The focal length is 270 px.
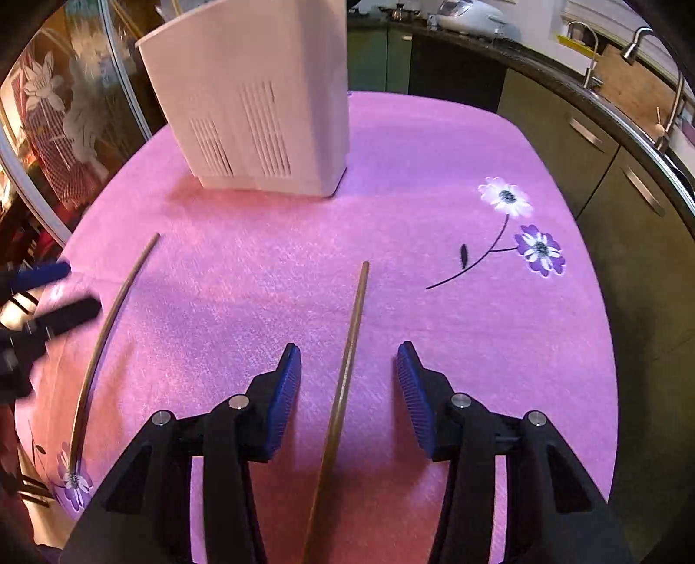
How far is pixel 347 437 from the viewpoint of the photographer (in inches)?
4.45

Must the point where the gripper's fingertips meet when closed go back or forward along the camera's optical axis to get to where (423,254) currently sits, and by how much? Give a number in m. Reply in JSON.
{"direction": "forward", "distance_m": 0.035}

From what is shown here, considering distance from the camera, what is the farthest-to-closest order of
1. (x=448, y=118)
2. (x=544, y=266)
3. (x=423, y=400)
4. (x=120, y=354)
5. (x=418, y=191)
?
(x=448, y=118) → (x=418, y=191) → (x=544, y=266) → (x=120, y=354) → (x=423, y=400)

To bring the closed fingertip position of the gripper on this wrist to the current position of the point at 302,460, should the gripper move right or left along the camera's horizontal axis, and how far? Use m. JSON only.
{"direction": "left", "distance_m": 0.022}

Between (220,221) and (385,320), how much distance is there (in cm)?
14.5

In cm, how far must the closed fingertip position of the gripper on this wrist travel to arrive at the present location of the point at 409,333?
3.6

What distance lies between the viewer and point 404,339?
0.14m

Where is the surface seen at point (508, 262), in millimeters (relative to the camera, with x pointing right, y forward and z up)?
(112, 159, 16)

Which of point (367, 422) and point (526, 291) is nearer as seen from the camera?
point (367, 422)

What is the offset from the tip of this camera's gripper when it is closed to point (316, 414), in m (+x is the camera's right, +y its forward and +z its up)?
(-0.015, -0.010, -0.026)

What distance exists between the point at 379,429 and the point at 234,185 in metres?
0.21

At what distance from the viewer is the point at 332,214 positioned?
0.18m

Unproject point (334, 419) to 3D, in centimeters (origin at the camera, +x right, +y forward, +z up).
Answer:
(-0.5, 11.8, -6.4)

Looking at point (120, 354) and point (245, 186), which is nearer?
point (120, 354)

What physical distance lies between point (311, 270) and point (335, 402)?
79mm

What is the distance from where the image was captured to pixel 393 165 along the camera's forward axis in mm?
213

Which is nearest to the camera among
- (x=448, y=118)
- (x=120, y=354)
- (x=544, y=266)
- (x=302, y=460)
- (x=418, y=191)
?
(x=302, y=460)

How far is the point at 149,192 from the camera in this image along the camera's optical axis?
0.734 ft

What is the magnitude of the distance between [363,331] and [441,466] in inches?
3.25

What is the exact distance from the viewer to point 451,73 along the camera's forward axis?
693mm

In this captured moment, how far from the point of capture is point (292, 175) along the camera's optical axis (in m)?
0.18

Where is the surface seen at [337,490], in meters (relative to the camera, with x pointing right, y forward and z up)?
(-0.004, 0.099, -0.097)

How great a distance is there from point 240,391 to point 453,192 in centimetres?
20.5

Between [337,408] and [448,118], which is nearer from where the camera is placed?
[337,408]

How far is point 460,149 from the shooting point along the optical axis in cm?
23.0

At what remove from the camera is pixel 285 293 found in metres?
0.15

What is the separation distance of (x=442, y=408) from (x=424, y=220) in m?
0.14
